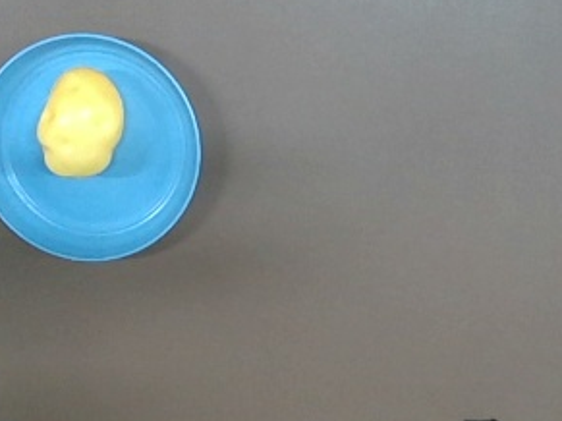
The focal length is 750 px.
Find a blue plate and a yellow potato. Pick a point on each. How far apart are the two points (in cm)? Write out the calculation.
Blue plate: at (109, 217), depth ≈ 66.9 cm
Yellow potato: at (84, 112), depth ≈ 61.2 cm
Offset in the image plane ≈ 9.0 cm
Depth offset = 66.9 - 61.2 = 5.7 cm
Distance = sqrt(offset in the image plane^2 + depth offset^2) = sqrt(9.0^2 + 5.7^2) = 10.7 cm
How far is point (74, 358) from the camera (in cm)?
69.5
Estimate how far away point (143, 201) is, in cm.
66.5
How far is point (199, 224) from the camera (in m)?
0.672
